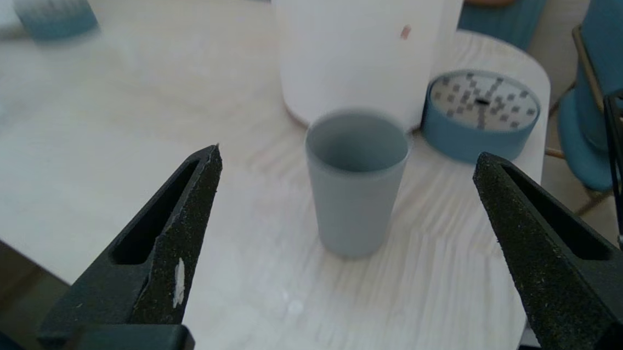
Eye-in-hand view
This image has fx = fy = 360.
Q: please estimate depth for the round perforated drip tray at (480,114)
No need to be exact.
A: About 396 mm from the camera.
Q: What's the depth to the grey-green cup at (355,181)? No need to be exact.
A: Roughly 246 mm from the viewpoint.
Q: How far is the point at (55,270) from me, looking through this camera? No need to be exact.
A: 330 mm.
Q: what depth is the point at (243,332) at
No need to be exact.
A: The point at (243,332) sits about 282 mm away.
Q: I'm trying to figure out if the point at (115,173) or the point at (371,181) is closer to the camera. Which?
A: The point at (371,181), it seems.
